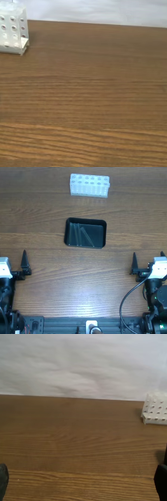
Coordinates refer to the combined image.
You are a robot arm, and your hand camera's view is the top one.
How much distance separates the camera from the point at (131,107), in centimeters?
Close to 34.4cm.
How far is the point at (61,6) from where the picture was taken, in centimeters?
57.7cm.
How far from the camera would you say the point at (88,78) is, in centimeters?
Approximately 39.6cm.
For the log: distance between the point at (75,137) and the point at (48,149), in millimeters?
Around 39mm, point to point.
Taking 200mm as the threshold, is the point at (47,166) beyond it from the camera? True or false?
True
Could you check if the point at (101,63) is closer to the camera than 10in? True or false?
False
